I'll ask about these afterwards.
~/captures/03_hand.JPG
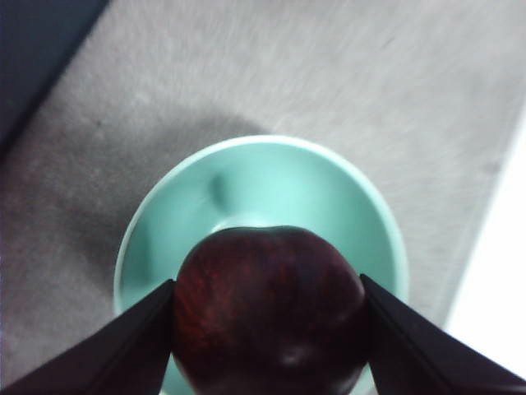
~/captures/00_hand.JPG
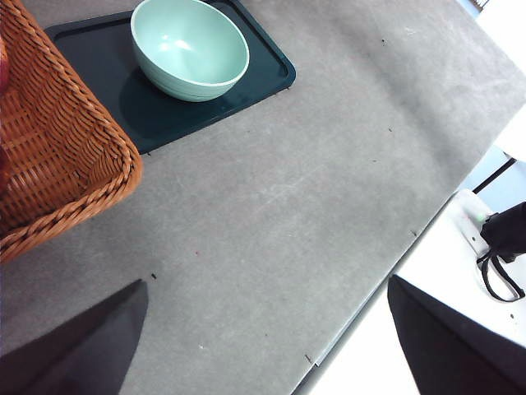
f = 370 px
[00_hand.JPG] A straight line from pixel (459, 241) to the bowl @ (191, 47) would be 0.420 m long.
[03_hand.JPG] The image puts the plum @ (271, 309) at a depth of 0.099 m.
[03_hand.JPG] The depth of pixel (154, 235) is 0.162 m.
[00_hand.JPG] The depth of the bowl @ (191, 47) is 0.440 m.
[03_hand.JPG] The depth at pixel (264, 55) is 0.219 m.
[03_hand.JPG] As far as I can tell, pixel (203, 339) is 0.102 m from the camera.
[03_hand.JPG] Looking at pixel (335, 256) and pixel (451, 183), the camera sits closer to pixel (335, 256).
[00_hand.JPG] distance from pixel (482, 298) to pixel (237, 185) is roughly 0.339 m
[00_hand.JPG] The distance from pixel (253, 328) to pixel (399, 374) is 0.161 m.
